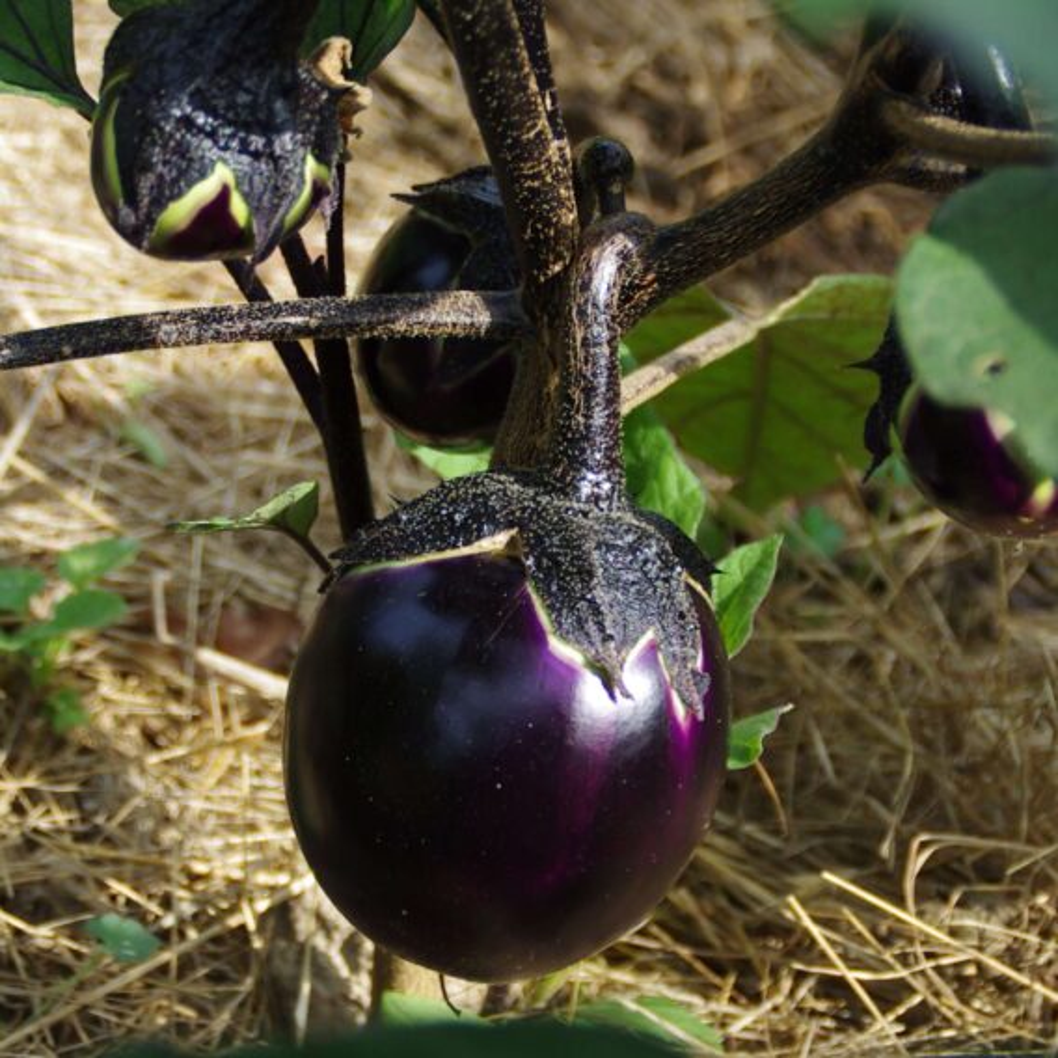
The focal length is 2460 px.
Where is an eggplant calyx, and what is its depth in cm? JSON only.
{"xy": [559, 565], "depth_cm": 57.2}
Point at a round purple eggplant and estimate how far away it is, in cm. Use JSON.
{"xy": [505, 731], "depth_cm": 56.7}
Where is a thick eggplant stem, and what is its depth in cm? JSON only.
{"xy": [593, 364], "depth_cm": 59.7}
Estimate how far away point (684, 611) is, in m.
0.584
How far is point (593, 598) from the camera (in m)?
0.568
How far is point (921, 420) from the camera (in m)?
0.615
